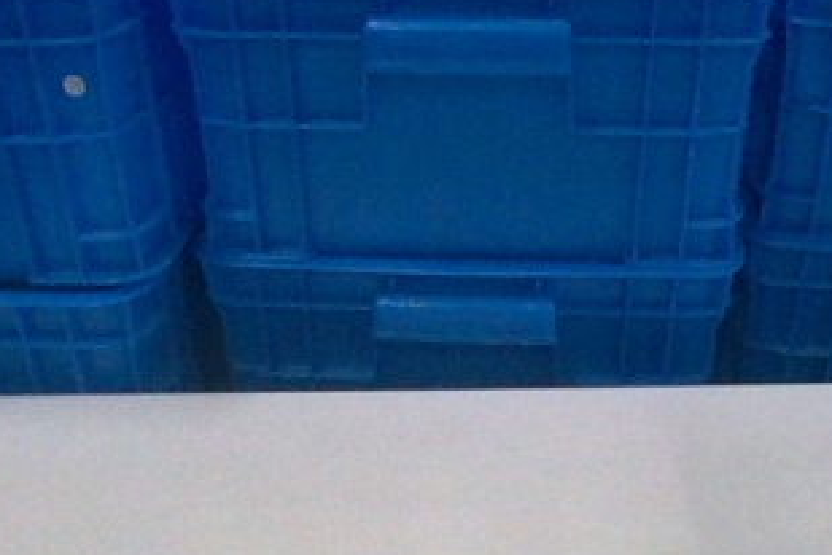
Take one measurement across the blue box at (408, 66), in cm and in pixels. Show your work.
Actual size ≈ 29.0 cm
Endpoints: (192, 66), (752, 66)
Size in the image = 752 - 192 = 560 px
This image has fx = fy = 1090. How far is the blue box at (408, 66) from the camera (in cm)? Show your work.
Depth = focal length · actual size / size in the image = 1090 · 29.0 / 560 = 56.4 cm
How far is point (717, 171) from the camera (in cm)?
59.5
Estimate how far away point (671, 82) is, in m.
0.564
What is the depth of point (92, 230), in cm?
56.2
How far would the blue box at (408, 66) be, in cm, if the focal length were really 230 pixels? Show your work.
Depth = focal length · actual size / size in the image = 230 · 29.0 / 560 = 11.9 cm
